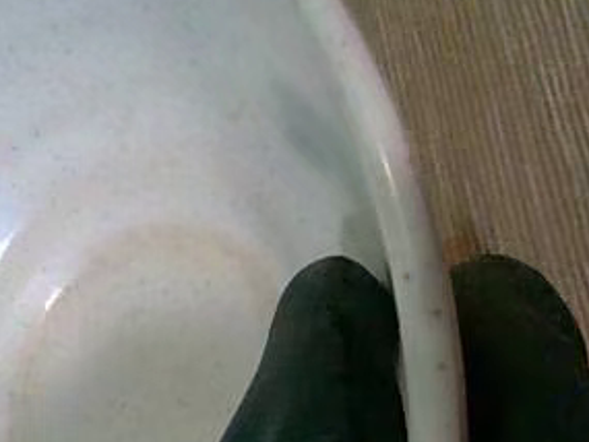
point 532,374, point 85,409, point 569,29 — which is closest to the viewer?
point 532,374

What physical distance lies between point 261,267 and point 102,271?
0.037 metres

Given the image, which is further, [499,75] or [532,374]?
[499,75]

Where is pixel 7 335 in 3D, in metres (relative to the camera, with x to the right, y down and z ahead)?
(-0.054, 0.022, 0.161)

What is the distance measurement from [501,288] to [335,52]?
27 mm

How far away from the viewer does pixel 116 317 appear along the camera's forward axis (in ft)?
0.478

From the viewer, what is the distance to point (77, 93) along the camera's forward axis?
0.480 ft

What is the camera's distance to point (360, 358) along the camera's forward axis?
2.76 inches

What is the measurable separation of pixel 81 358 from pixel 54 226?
25 mm

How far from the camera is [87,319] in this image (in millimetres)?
150

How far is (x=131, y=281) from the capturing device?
0.475 feet

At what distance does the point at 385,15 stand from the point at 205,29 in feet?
0.098

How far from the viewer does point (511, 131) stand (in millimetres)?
121

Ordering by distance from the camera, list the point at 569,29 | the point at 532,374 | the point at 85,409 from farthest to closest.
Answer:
1. the point at 85,409
2. the point at 569,29
3. the point at 532,374

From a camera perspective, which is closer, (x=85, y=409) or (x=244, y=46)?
(x=244, y=46)

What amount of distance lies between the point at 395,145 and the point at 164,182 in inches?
3.00

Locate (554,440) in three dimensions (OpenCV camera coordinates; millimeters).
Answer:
(20, 17, 62)

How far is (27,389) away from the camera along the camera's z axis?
0.516ft

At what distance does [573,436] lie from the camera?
2.46 inches

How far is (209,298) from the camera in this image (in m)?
0.133

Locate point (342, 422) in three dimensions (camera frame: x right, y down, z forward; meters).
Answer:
(0.004, 0.016, 0.065)

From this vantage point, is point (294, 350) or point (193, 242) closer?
point (294, 350)

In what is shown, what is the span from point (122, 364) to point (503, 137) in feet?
0.240
